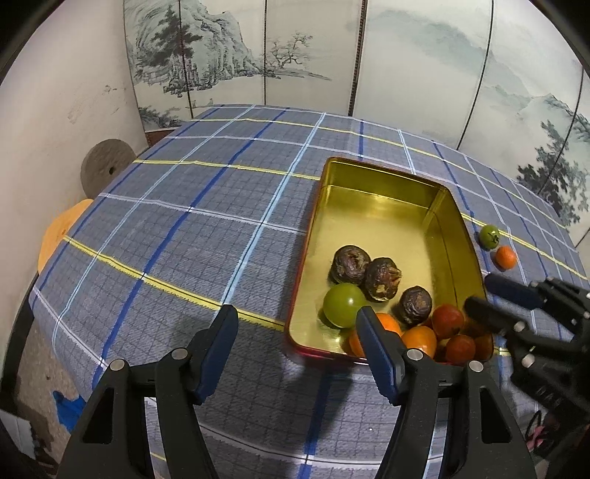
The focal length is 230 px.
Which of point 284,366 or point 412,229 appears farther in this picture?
point 412,229

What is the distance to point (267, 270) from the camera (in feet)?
0.724

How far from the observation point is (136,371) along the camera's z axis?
0.062 meters

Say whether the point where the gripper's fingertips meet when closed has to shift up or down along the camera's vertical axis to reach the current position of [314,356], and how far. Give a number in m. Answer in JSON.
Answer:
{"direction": "down", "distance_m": 0.034}

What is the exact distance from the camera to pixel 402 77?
0.597m

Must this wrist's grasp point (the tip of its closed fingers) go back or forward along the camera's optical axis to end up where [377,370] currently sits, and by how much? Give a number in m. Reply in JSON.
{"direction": "back", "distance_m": 0.053}

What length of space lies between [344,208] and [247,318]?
0.177 meters

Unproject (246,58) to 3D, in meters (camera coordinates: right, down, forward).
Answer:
(-0.248, -0.960, 0.814)

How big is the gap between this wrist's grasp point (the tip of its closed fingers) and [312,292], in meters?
0.078

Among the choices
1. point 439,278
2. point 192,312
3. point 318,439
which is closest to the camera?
point 318,439

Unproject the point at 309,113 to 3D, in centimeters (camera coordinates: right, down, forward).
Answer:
(3.7, -36.1, 52.3)

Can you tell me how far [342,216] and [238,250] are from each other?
12.9cm

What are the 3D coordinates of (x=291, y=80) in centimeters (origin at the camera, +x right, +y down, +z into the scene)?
(-1.9, -77.4, 82.6)

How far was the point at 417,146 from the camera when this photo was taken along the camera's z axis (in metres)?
0.445

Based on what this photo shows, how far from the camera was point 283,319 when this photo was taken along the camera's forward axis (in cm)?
19.0

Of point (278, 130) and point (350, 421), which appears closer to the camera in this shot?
point (350, 421)

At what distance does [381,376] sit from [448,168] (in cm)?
49.6

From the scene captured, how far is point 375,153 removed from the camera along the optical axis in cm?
39.0

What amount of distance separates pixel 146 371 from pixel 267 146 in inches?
15.60

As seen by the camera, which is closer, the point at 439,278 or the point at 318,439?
the point at 318,439

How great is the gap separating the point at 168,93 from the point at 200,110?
275 millimetres

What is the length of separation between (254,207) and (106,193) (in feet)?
0.993

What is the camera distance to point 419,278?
21.9 cm

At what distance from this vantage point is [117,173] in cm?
109.9

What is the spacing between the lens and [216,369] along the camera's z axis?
0.076 m

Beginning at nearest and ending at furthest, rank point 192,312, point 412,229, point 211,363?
point 211,363 < point 192,312 < point 412,229

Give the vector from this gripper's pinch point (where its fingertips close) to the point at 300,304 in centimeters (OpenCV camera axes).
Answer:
(0.5, 1.5, 6.8)
